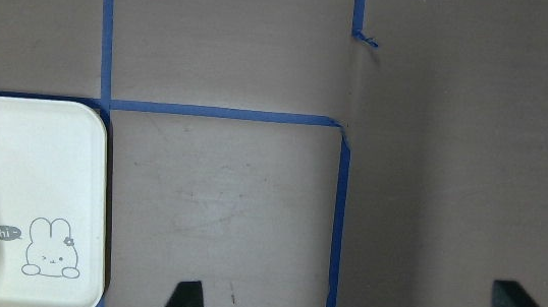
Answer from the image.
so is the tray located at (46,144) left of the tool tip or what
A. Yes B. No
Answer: A
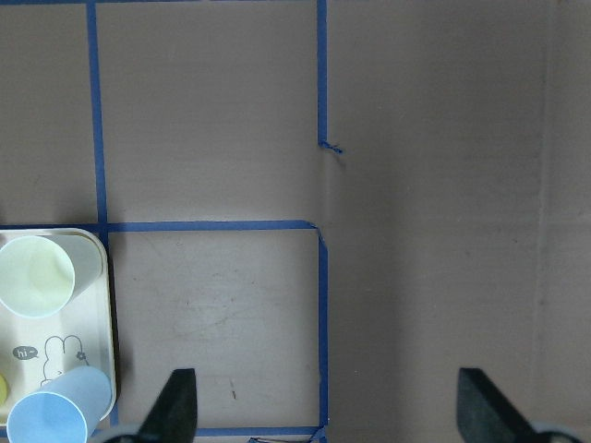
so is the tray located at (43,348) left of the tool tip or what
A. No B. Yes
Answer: B
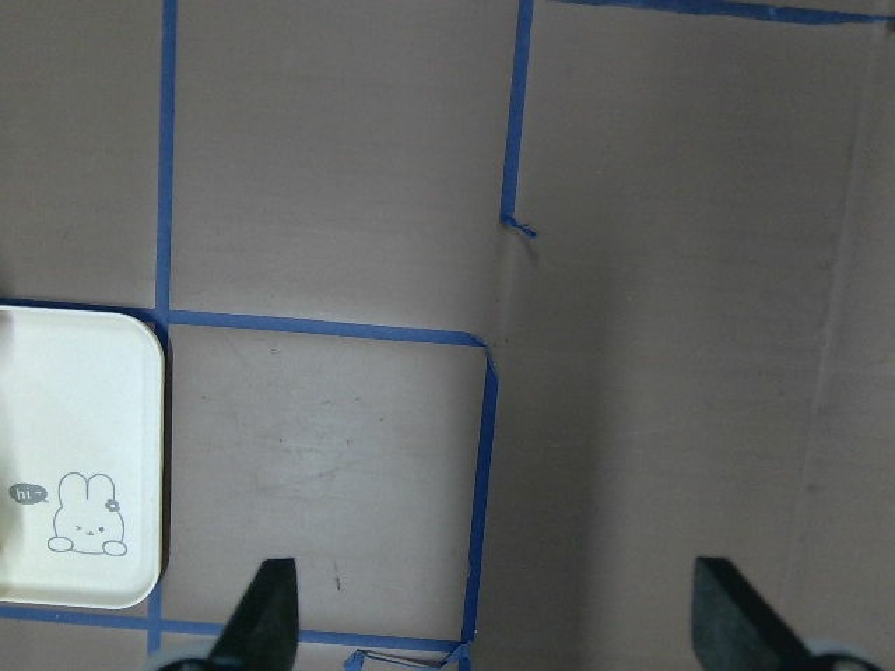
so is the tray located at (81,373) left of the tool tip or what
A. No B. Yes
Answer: B
